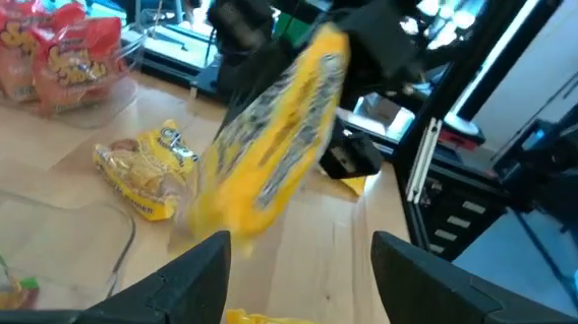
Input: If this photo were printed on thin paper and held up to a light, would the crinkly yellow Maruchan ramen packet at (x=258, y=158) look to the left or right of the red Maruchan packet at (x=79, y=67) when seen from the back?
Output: Left
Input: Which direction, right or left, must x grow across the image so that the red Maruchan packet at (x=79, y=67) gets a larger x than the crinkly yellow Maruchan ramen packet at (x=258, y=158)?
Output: Left
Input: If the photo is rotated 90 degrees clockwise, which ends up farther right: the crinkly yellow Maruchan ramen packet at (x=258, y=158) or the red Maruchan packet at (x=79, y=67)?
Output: The red Maruchan packet
